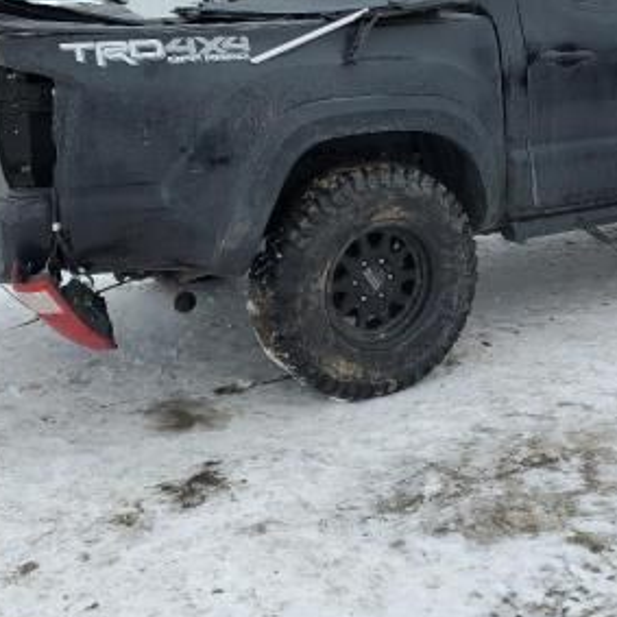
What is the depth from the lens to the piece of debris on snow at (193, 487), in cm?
332.8
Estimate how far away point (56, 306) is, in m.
3.42
